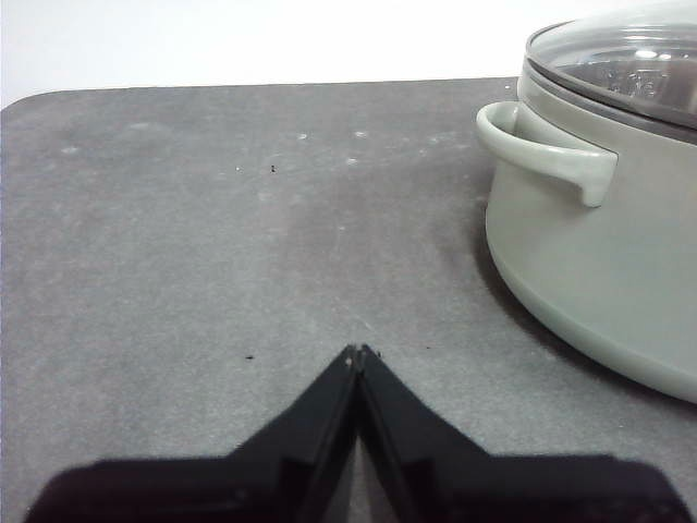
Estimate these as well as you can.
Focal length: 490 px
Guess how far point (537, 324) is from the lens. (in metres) I'd estimate 0.294 m.
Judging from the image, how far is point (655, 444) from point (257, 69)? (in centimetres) My estimate is 65.7 cm.
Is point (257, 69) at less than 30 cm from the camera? No
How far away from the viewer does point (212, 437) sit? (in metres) Point (212, 437) sits about 0.231 m away.
